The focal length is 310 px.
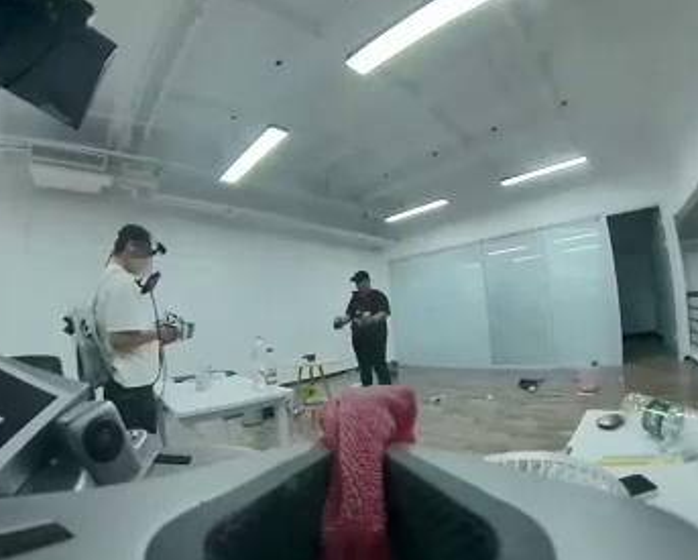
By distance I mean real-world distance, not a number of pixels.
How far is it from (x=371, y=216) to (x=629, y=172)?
14.520ft

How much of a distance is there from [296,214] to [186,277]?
197.1cm

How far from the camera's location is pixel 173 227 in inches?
157.44

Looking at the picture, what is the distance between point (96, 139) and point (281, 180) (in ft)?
8.95

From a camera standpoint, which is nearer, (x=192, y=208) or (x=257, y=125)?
(x=257, y=125)

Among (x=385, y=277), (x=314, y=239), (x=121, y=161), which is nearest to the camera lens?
(x=121, y=161)

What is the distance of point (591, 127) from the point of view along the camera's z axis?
3456mm

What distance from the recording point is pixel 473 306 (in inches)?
200.41

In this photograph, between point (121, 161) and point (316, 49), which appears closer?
point (316, 49)

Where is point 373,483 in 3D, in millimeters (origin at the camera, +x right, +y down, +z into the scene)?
(8, 68, 90)

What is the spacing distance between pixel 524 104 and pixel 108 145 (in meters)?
5.24

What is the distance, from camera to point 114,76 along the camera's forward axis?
224.3 centimetres

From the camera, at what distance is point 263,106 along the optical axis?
3195 millimetres

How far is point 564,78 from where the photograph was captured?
267.9 centimetres

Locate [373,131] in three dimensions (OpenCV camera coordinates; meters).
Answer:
(0.323, -2.009, 3.895)

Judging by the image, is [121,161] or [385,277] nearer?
[121,161]

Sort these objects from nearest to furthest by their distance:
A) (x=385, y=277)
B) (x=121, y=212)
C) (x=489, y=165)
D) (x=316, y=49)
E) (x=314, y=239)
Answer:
(x=316, y=49)
(x=121, y=212)
(x=489, y=165)
(x=314, y=239)
(x=385, y=277)

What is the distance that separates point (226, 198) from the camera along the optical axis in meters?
4.18

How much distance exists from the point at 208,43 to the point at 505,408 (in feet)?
14.80

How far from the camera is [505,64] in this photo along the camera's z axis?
2610 mm

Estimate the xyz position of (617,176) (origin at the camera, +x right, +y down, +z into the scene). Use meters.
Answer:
(3.867, -1.511, 3.433)

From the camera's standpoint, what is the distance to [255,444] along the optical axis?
2541 mm

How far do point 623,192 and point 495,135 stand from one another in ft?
6.77
